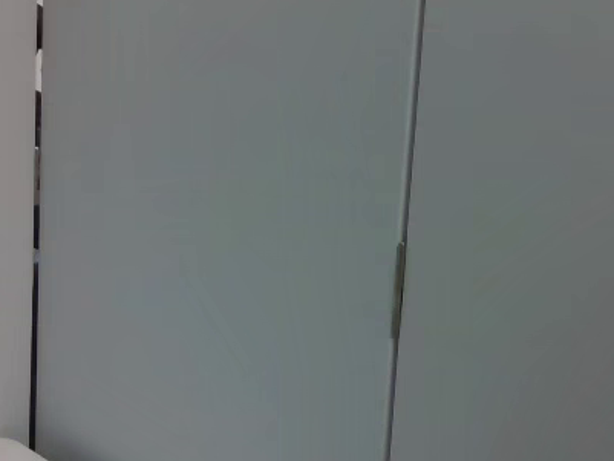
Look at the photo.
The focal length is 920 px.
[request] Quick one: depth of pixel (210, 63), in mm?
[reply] Pixel (210, 63) sits about 565 millimeters away.
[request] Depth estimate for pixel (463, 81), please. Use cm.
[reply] Maybe 41.7 centimeters.
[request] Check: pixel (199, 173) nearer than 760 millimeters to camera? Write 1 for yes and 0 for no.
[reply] 1
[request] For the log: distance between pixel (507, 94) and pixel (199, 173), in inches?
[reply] That's roughly 9.3 inches.
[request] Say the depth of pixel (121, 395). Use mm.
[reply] 660 millimeters or so.
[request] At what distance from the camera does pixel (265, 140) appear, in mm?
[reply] 527 millimeters.
